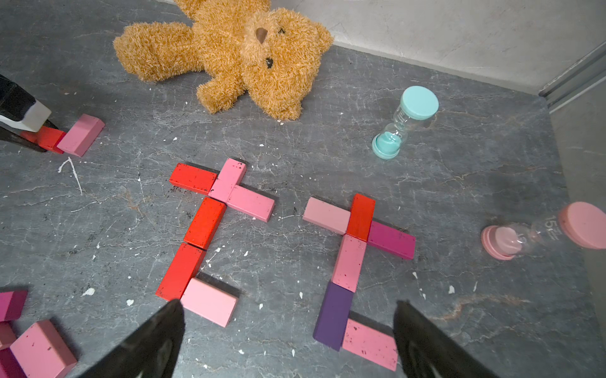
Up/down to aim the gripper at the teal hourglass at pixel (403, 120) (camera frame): up
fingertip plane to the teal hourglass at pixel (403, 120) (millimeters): 222
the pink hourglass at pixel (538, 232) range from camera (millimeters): 238
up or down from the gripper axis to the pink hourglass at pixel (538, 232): down
